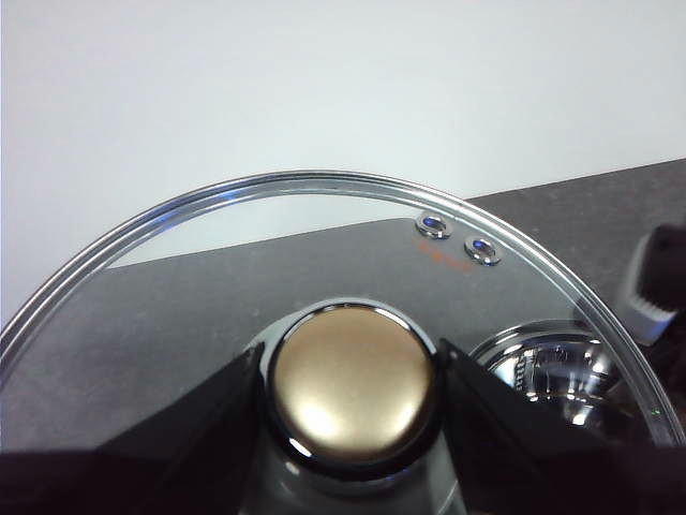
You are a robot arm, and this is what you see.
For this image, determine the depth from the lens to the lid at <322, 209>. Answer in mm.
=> Approx. 879 millimetres
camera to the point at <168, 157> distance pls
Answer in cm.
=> Approx. 75.3 centimetres
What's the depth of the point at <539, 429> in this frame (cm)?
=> Approx. 8.4 centimetres
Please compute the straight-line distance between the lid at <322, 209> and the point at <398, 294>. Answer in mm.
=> Approx. 270 millimetres
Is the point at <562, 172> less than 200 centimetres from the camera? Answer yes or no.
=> Yes
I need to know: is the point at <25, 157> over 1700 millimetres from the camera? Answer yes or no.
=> No
